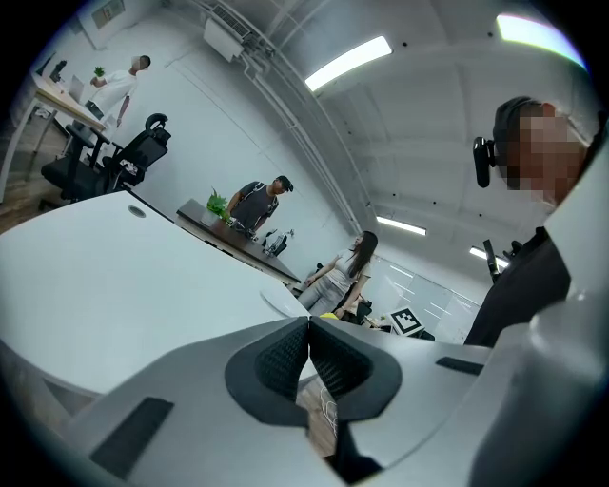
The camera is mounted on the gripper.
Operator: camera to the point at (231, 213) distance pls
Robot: approximately 1.67 metres
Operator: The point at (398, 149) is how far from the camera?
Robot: approximately 2.35 metres
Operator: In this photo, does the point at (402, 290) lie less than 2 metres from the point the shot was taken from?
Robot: no
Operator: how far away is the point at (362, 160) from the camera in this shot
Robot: approximately 3.27 metres
